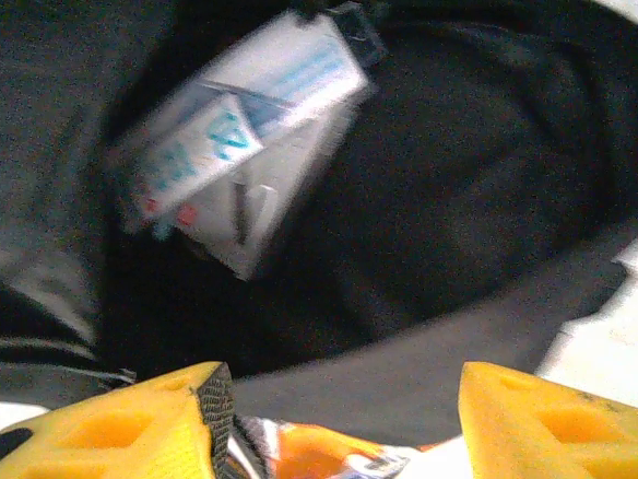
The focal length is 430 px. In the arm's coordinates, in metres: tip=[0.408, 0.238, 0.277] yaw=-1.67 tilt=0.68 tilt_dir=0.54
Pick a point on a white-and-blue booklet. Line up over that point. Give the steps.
White-and-blue booklet: at (245, 130)
Where the gripper would land: (486, 294)
Gap right in the picture ≈ -0.167 m
Gap up in the picture ≈ 0.125 m
Picture right, in the arm's axes = (cos(yaw), sin(yaw)) = (cos(-1.67), sin(-1.67)) = (-0.099, -0.995)
Picture up, in the arm's axes = (-sin(yaw), cos(yaw)) = (0.995, -0.099)
Move = gap right * picture right + gap up * picture up = -0.167 * (-0.099, -0.995) + 0.125 * (0.995, -0.099) = (0.141, 0.154) m
Target = tip + move = (0.408, 0.238) + (0.141, 0.154) = (0.549, 0.392) m
Distance to move = sqrt(0.141^2 + 0.154^2) = 0.209 m
Lined up to begin with (within 0.02 m)? 0.209 >= 0.02, so no
